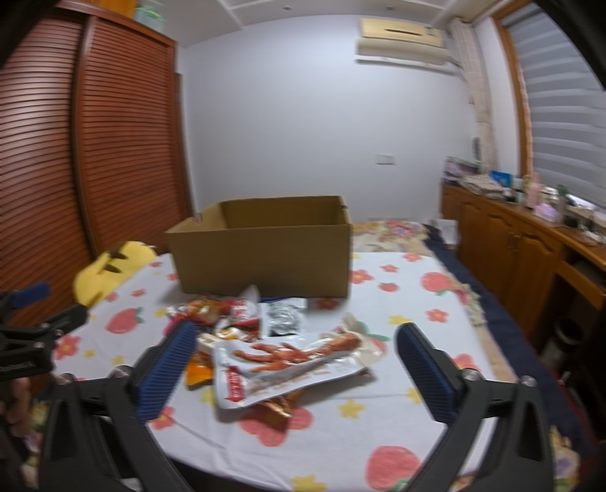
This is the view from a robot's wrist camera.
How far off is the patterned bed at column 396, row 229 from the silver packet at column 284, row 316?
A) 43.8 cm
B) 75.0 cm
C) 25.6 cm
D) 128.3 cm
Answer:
D
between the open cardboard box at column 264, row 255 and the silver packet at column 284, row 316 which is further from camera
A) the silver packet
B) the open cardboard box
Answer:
B
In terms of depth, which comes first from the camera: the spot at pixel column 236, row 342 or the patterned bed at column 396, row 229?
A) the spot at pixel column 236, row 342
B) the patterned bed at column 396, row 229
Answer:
A
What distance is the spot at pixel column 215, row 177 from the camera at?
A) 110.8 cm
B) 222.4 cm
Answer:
B
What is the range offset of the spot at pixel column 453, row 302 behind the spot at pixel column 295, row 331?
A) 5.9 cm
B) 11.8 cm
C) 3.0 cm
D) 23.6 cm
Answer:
A
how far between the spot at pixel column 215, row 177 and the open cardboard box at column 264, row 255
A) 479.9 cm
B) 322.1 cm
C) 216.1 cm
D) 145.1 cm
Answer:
C
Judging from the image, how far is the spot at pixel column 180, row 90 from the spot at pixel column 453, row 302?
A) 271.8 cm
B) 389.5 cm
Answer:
A
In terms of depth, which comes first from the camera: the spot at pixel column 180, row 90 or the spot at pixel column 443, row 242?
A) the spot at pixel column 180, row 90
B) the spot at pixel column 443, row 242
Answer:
B
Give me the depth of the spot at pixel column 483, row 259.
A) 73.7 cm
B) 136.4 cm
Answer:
B
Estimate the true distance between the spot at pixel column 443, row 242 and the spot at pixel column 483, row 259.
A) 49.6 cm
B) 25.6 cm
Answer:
A
